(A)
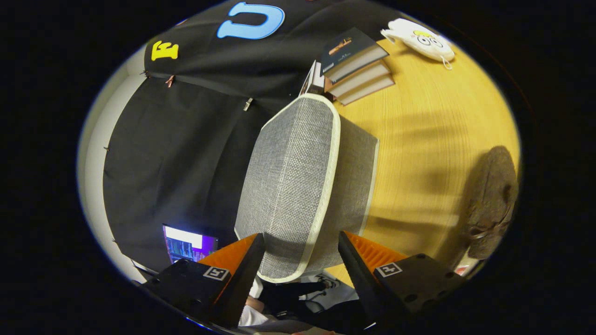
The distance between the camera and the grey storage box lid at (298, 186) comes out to 155 mm.
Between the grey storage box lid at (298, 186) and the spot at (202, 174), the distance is 863 mm.
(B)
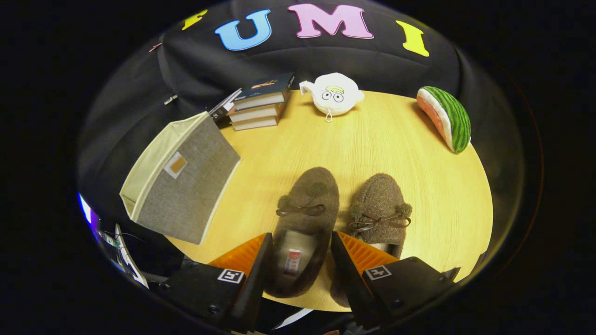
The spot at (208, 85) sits 663 mm from the camera.
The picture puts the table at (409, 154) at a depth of 291 mm.
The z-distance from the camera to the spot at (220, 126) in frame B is 553 mm.
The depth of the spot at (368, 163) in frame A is 243 mm.
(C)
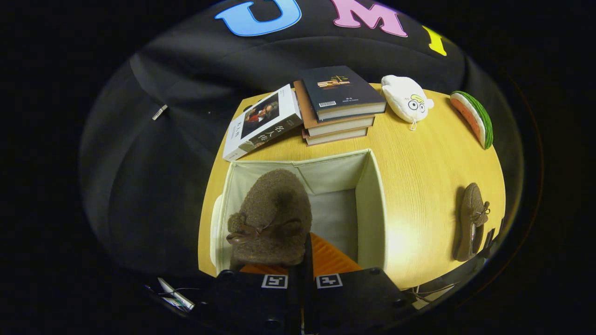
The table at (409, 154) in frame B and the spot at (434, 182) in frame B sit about 97 mm from each other.
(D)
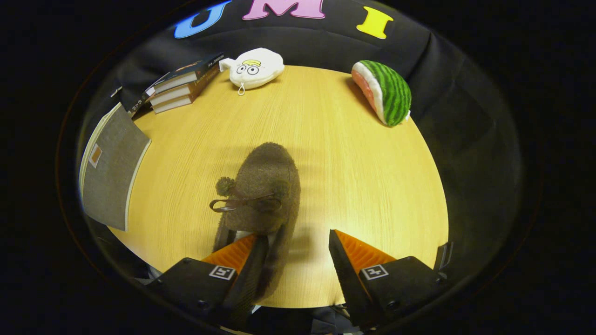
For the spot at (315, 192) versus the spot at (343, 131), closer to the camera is the spot at (315, 192).
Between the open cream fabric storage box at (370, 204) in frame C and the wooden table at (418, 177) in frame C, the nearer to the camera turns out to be the open cream fabric storage box.
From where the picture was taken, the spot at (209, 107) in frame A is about 781 mm away.
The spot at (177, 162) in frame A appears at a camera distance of 701 mm.
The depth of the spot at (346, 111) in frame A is 373 mm.
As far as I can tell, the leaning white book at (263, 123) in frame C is 359 mm from the camera.
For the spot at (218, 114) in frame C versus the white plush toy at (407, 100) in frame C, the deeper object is the spot at (218, 114) in frame C.
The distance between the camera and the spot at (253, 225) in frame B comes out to 257 mm.
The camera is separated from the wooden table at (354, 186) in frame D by 239 mm.
